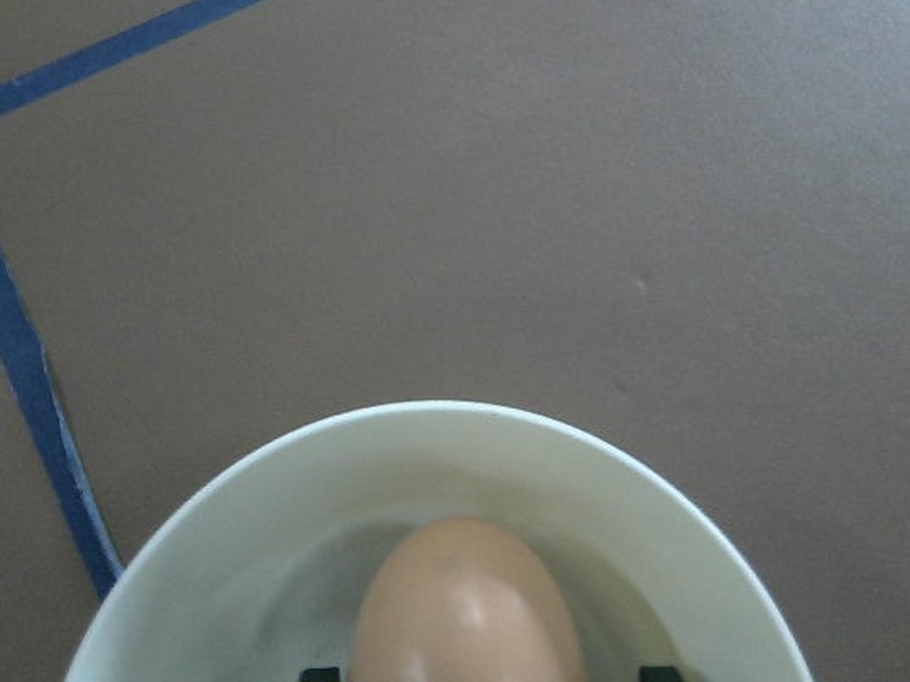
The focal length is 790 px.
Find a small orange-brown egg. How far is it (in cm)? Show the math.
Pixel: (466, 606)
Opposite edges: (363, 600), (564, 600)
Size in pixels = 564 - 363 = 201 px
True size: about 4.0 cm
Distance = focal length * true size / size in pixels = 790 * 4.0 / 201 = 15.7 cm
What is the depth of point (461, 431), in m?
0.16
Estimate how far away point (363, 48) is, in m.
0.23
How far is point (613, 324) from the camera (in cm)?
19.7
